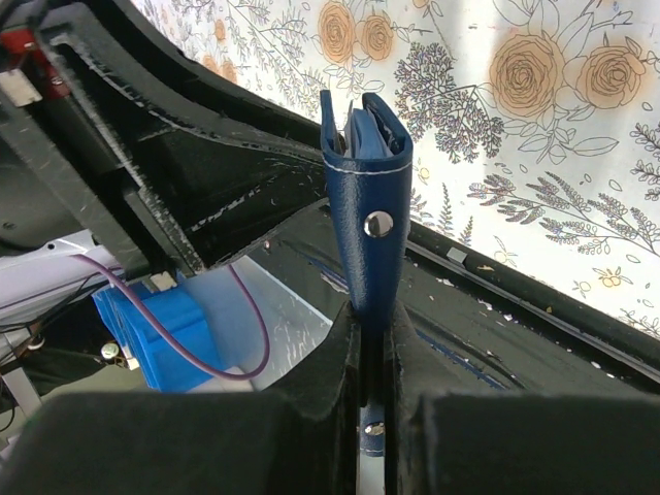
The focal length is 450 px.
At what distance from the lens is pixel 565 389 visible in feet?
0.839

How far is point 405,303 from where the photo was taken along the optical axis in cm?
35.3

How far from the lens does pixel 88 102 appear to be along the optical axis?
5.55 inches

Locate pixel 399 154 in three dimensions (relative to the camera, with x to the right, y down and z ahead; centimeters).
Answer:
(1.6, -2.1, 9.8)

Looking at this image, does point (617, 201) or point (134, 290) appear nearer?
point (617, 201)

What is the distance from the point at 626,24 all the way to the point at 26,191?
9.30 inches

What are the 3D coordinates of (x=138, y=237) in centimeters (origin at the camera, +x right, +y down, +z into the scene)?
(-7.1, -0.4, 17.6)

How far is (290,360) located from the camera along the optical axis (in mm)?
593

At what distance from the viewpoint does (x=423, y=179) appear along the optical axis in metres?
0.292

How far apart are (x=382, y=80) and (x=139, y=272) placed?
194 mm

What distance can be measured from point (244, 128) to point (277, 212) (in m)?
0.043

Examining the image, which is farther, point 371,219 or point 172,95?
point 172,95

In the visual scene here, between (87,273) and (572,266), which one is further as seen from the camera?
(87,273)

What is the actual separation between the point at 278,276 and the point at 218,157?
35.2 centimetres

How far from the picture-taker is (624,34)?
0.564 feet

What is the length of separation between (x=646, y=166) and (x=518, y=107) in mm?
68

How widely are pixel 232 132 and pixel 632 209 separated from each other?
0.178m

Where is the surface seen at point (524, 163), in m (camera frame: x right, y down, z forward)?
(0.104, -0.045, 0.229)

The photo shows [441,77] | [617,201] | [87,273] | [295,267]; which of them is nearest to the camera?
[617,201]

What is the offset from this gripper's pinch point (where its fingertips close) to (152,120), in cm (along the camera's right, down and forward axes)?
(-7.4, -6.2, 0.7)

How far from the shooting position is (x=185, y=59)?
0.188m

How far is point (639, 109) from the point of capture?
0.177m

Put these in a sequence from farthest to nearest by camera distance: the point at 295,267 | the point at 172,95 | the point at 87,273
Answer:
the point at 87,273
the point at 295,267
the point at 172,95

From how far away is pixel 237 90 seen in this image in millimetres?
199

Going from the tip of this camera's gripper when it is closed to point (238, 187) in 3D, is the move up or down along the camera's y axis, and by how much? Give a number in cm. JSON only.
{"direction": "up", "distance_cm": 4.4}

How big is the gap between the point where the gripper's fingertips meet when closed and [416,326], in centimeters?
21.7

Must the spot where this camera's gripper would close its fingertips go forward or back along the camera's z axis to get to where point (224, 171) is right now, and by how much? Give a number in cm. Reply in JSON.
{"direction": "forward", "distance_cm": 3.2}
